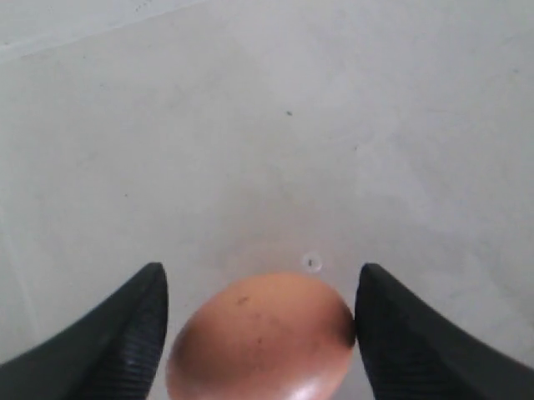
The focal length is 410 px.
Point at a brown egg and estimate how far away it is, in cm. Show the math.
Location: (271, 337)
Edges: (178, 336), (354, 336)
Span in the image = 354 - 178 = 176 px
Actual span ≈ 4.8 cm
Distance from the camera = focal length * actual span / span in the image = 410 * 4.8 / 176 = 11.2 cm
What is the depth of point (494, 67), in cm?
13.8
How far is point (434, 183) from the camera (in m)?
0.14
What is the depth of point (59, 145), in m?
0.16
